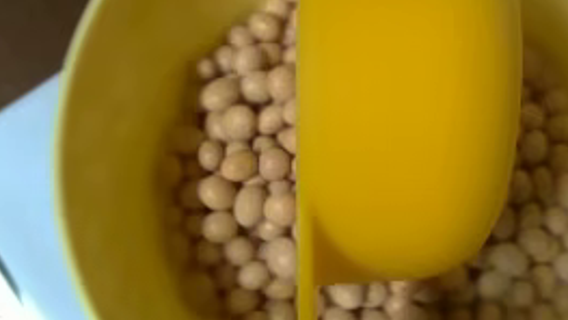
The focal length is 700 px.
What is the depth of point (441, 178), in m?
0.10
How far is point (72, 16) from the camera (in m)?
0.21
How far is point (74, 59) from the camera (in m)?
0.12
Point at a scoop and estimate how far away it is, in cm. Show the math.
Location: (409, 70)
Edge pixels: (299, 96), (517, 101)
Size in pixels = sqrt((517 - 299)**2 + (101 - 96)**2) = 218 px
True size ~ 3.1 cm
Distance = focal length * true size / size in pixels = 700 * 3.1 / 218 = 10.0 cm
